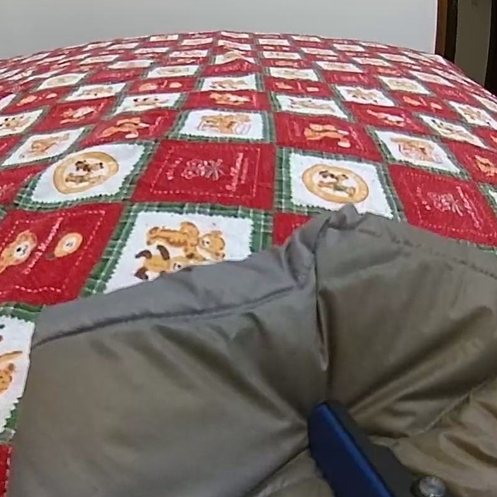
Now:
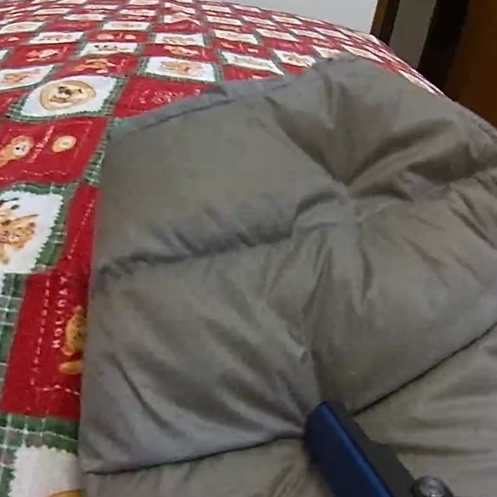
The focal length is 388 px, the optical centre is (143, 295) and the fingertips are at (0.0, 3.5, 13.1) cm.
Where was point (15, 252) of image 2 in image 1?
out of view
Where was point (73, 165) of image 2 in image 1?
[71, 279]
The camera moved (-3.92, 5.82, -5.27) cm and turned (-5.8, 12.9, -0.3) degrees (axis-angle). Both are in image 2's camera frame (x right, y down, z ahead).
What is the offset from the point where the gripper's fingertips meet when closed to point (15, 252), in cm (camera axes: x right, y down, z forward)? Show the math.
Same point in image 1: out of view, so can't triangulate
Depth by eye ~ 20.1 cm
Right of the camera ~ -6.9 cm
Down from the camera ~ -2.3 cm
Offset = (right, down, depth) - fingertips = (-6.9, -2.3, 20.1) - (0.0, 3.5, 13.1) = (-6.9, -5.8, 7.0) cm
Between the fingers? no
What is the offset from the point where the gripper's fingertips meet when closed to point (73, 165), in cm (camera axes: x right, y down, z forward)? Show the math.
Same point in image 1: (71, 279)
Lens distortion: small
Without the rotation = (71, 279) rotated by (5.8, -12.9, 0.3) degrees = (-26, 236)
Parallax in x = -26 - 73 = -99 px
Pixels from centre = -26 - 143 = -169 px
Depth = (focal length * move right - pixels from centre * move ahead) / parallax = (388 * (-3.92) - (-169) * (-5.27)) / (-99) = (-1520.96 - 890.63) / (-99) = -2411.59 / (-99) = 24.4 cm
Right of the camera ~ -4.7 cm
Down from the camera ~ -8.6 cm
Offset = (right, down, depth) - fingertips = (-4.7, -8.6, 24.4) - (0.0, 3.5, 13.1) = (-4.7, -12.1, 11.3) cm
Between the fingers? no
